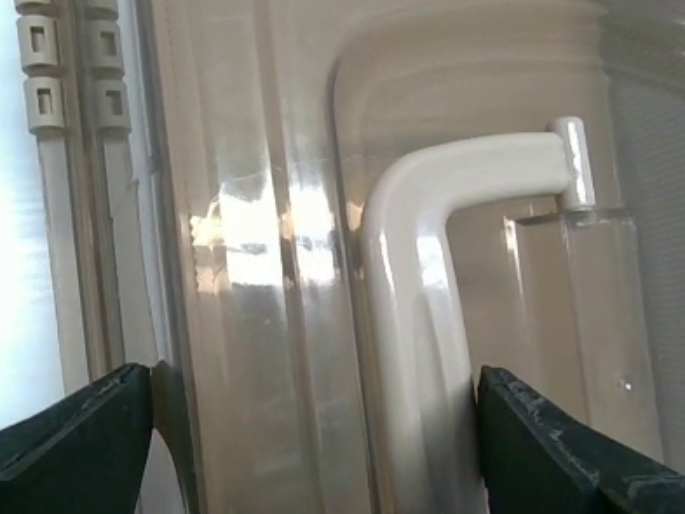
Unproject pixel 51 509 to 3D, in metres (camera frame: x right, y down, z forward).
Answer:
(-0.041, 0.036, 0.094)

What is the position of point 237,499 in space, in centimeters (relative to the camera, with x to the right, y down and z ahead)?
(-2.1, 4.8, 13.1)

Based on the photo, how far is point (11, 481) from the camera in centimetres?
8.3

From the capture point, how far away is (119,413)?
124mm

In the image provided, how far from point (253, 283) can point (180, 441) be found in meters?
0.035

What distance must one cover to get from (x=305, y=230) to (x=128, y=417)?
0.171 feet

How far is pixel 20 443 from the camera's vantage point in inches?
3.78

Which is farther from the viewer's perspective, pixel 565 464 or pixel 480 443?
pixel 480 443

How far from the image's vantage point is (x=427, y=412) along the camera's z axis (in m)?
0.138

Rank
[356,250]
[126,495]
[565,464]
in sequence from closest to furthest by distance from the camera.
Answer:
1. [565,464]
2. [126,495]
3. [356,250]

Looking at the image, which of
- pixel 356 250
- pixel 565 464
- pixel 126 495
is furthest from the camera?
pixel 356 250

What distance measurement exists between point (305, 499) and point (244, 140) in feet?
0.247

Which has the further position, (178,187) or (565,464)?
(178,187)

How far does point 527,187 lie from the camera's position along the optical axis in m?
0.158

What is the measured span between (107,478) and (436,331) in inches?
2.74

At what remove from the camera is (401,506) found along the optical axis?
0.134m

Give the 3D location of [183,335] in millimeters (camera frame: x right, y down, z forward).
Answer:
(-31, 16, 134)

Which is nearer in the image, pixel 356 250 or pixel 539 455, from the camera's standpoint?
pixel 539 455

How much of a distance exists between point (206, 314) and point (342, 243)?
0.034 metres

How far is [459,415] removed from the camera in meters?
0.140

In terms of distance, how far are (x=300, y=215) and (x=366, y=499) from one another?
62 millimetres

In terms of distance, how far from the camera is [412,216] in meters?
0.144

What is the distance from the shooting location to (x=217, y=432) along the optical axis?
0.432ft
